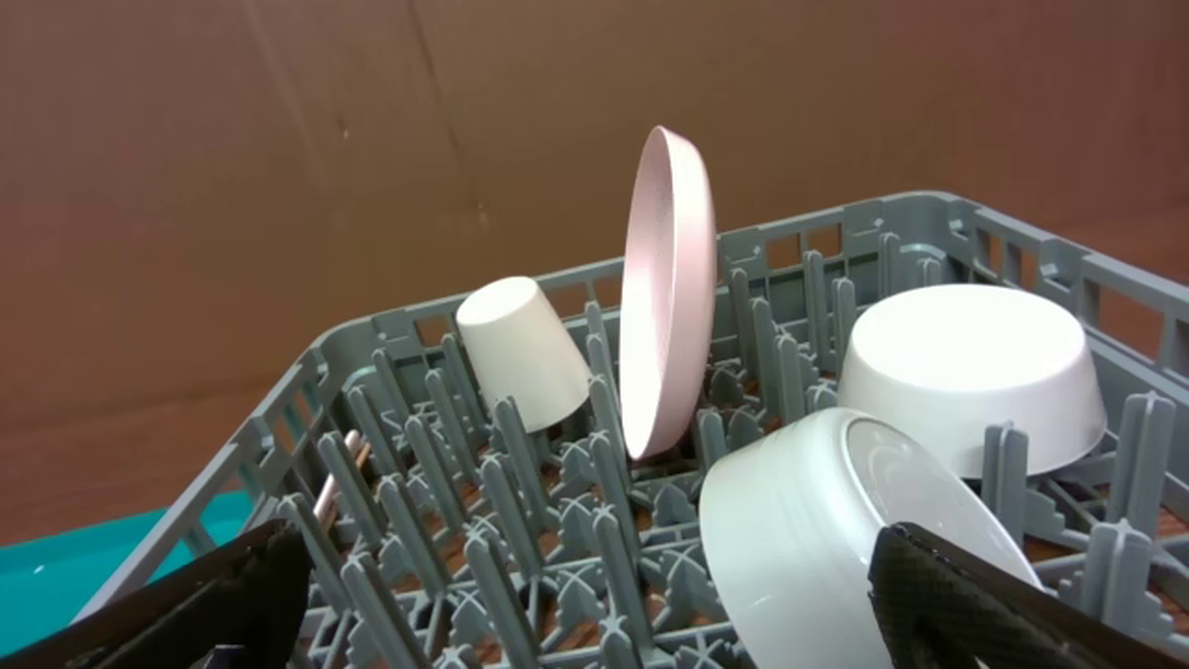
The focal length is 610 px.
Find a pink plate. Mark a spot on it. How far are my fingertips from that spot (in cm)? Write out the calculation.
Where the fingertips would meet: at (587, 553), depth ≈ 9.5 cm
Pink plate: at (662, 415), depth ≈ 27.6 cm
Ahead = object depth - fingertip depth = 27.6 - 9.5 = 18.1 cm
Right of the fingertips ≈ 3.4 cm
Down from the fingertips ≈ 0.3 cm
Straight-line distance = √(ahead² + right² + down²) = √(18.1² + 3.4² + 0.3²) = 18.4 cm
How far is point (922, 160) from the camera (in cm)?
55.6
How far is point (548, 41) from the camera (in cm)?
52.6
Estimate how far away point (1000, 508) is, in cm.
24.5
